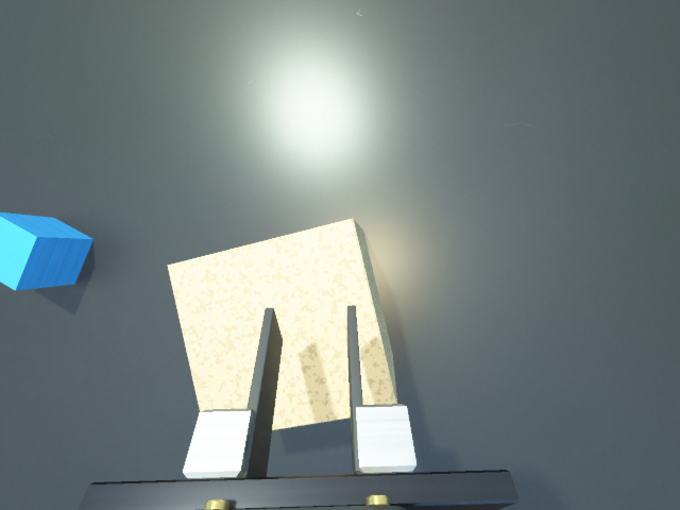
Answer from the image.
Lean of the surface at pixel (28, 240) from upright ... 89 degrees
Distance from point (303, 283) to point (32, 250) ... 0.194 meters
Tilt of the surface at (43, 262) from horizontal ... 90 degrees
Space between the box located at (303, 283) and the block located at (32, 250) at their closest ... 0.120 meters
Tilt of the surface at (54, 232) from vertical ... 0 degrees
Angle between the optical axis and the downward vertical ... 8 degrees
